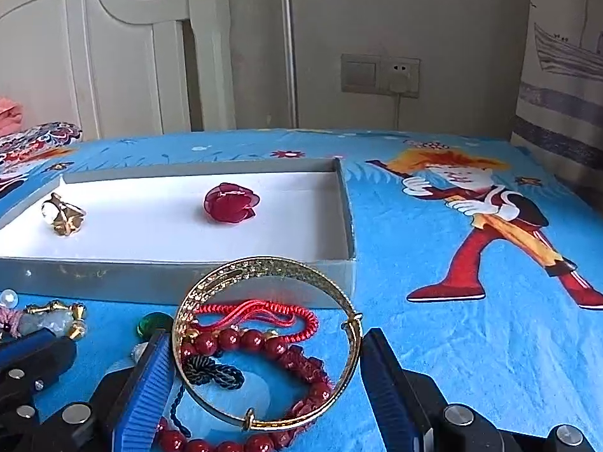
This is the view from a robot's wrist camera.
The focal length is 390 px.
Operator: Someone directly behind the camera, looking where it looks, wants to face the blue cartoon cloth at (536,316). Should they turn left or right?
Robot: Right.
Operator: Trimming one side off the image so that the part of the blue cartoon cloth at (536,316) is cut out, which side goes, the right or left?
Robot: Right.
